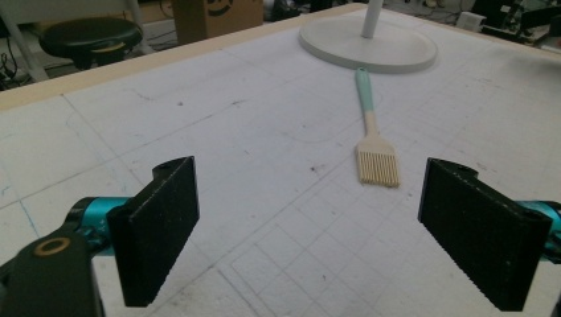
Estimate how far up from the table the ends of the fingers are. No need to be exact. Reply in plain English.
I'd estimate 0.08 meters.

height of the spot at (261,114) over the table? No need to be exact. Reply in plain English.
Its height is 0.00 meters.

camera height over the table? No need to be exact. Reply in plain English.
It's 0.16 meters up.

